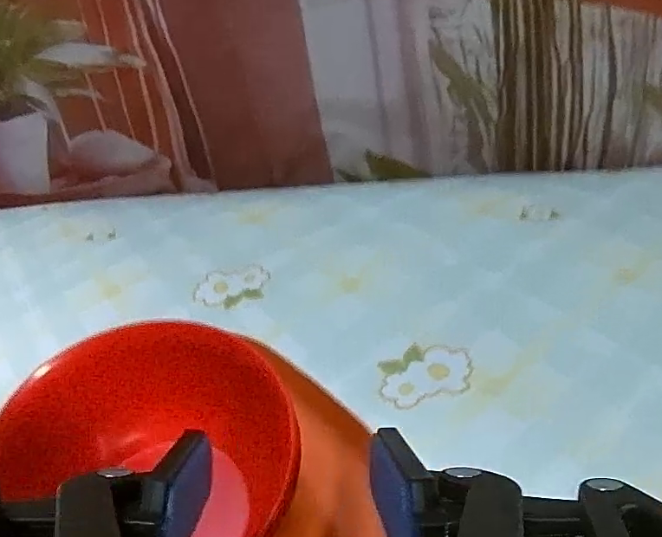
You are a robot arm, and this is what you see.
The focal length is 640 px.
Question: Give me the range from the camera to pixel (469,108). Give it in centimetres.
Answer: About 49.0 centimetres.

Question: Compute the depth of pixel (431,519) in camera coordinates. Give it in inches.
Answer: About 3.7 inches.

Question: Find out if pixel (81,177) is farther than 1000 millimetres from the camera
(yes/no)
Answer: No.

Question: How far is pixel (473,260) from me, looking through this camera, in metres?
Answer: About 0.374 metres.

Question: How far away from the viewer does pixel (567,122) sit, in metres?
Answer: About 0.476 metres.

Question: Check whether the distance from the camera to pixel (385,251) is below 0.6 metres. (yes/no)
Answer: Yes.

